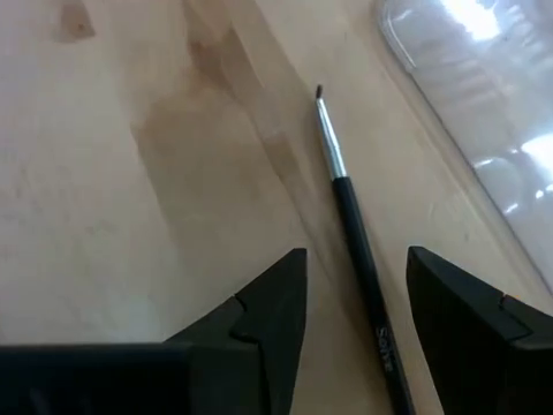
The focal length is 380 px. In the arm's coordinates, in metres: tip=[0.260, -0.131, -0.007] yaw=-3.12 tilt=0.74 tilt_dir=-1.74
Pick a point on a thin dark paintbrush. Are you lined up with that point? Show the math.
Thin dark paintbrush: at (349, 219)
Where the gripper would land if it went straight down: (358, 276)
Gap right in the picture ≈ -0.003 m
Gap up in the picture ≈ 0.019 m
Picture right, in the arm's axes = (cos(yaw), sin(yaw)) = (cos(-3.12), sin(-3.12)) = (-1.000, -0.022)
Picture up, in the arm's axes = (-sin(yaw), cos(yaw)) = (0.022, -1.000)
Move = gap right × picture right + gap up × picture up = -0.003 × (-1.000, -0.022) + 0.019 × (0.022, -1.000) = (0.003, -0.019) m
New position = tip + move = (0.260, -0.131) + (0.003, -0.019) = (0.263, -0.150) m
Length of the move = √(0.003² + (-0.019)²) = 0.019 m
Lined up (within 0.02 m)? 0.019 < 0.02, so yes
